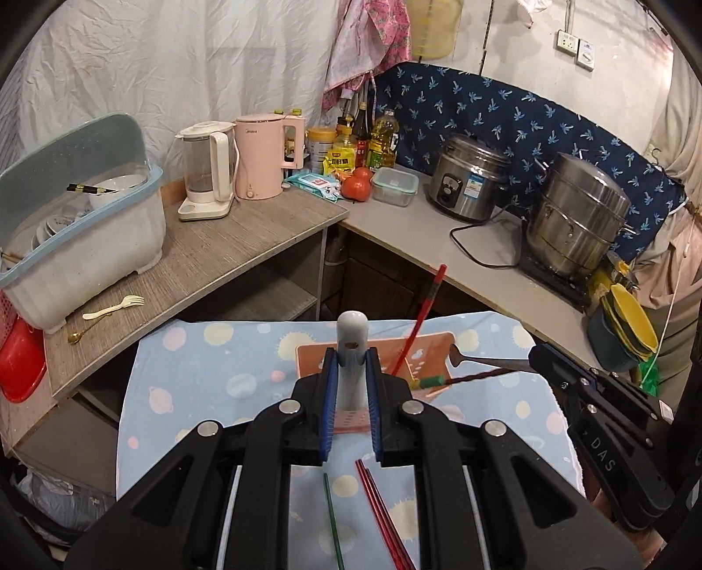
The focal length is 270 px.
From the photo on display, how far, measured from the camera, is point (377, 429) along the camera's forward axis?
2.75 inches

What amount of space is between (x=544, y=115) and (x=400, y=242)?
30.48 inches

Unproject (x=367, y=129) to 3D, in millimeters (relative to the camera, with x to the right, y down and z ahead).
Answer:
(60, -600, 919)

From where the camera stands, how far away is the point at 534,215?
2.131ft

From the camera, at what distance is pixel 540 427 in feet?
1.115

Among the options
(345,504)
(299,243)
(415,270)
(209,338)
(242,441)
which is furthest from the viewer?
(299,243)

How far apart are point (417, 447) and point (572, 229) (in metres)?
0.734

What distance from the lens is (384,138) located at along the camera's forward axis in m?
0.880

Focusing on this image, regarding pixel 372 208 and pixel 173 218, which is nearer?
pixel 173 218

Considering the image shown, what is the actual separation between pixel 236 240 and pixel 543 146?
1.075 m

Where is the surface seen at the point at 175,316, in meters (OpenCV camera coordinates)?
(-0.343, 0.063, 0.443)

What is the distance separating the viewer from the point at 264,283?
940mm

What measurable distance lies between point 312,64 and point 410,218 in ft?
2.217

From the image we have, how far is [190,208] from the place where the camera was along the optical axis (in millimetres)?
578

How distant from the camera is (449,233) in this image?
2.487ft

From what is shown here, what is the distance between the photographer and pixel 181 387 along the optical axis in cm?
33.3

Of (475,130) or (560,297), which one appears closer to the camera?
(560,297)

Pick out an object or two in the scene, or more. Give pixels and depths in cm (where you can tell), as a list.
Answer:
- pink utensil box (438,347): 32.8 cm
- cream fork (115,307)
- dish rack (83,228)
- grey-white spoon handle (352,340): 10.9 cm
- rice cooker (470,179): 72.6 cm
- steel pot (572,224): 50.5 cm
